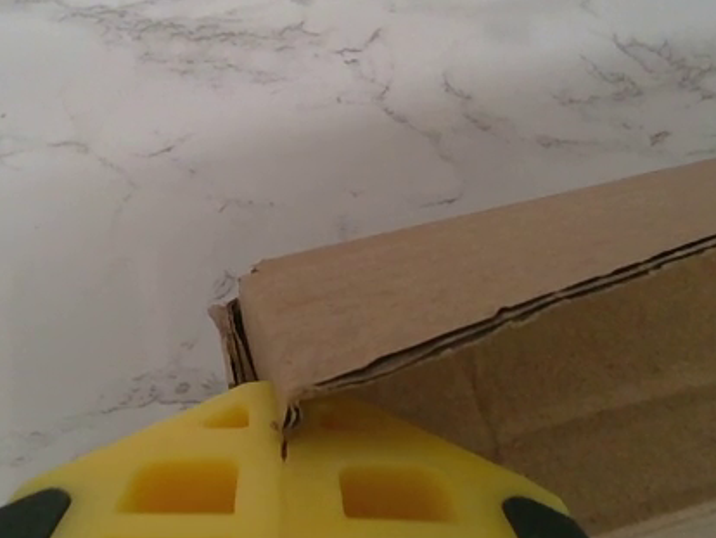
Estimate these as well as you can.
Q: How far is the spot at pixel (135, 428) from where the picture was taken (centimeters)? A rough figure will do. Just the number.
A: 25
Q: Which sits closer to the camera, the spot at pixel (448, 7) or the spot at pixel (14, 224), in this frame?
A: spot at pixel (14, 224)
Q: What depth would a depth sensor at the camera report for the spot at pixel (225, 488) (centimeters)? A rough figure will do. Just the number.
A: 7
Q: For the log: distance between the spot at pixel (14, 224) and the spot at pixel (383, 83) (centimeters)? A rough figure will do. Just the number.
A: 18
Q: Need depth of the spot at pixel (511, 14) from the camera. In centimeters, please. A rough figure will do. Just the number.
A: 36
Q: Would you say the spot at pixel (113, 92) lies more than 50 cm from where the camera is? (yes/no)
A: no
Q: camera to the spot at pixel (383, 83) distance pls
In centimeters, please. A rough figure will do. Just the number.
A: 33
